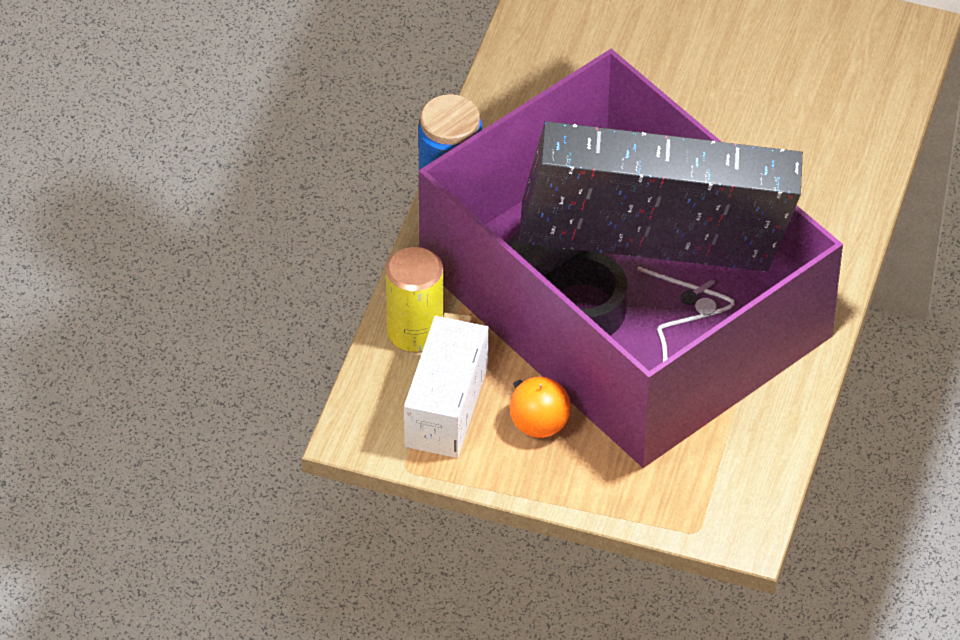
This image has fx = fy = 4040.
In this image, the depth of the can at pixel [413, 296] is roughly four hundred sixty-six centimetres.
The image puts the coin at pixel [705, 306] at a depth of four hundred seventy-eight centimetres.
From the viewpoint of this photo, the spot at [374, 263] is five hundred sixty-three centimetres away.
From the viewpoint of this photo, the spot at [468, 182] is four hundred seventy-eight centimetres away.
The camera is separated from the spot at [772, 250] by four hundred sixty-two centimetres.
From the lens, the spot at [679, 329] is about four hundred seventy-seven centimetres away.
